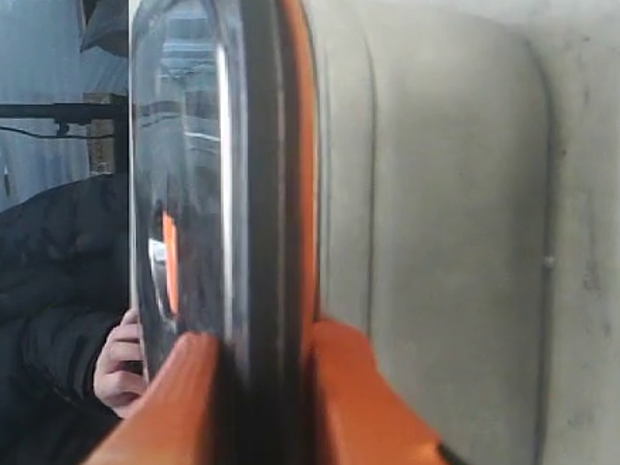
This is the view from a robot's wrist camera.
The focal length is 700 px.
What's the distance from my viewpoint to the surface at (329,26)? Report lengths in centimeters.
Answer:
roughly 14.4 cm
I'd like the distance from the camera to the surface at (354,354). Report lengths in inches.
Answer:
roughly 4.1 in
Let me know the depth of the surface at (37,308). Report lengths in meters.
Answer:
roughly 0.892 m
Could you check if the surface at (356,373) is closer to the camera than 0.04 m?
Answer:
no
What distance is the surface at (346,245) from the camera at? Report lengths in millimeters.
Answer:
roughly 145 mm
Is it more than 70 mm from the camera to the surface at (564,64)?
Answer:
yes
